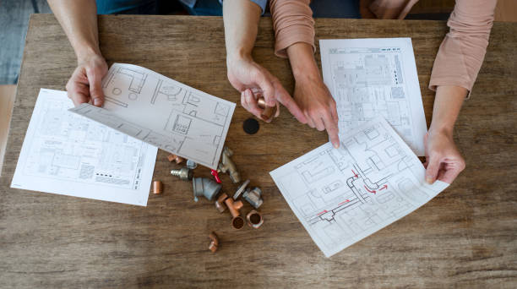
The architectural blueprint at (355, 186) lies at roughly 70.7cm from the camera.
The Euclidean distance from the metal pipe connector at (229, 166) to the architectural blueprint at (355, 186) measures 26.4cm.
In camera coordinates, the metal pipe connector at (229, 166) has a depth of 68.9cm.
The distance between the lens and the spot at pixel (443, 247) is 68.1cm.
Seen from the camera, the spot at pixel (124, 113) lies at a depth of 70.0cm.
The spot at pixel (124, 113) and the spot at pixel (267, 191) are 33.4cm apart.
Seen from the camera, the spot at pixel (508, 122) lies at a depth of 76.2cm.
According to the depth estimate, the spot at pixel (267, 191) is 69.9cm from the camera.
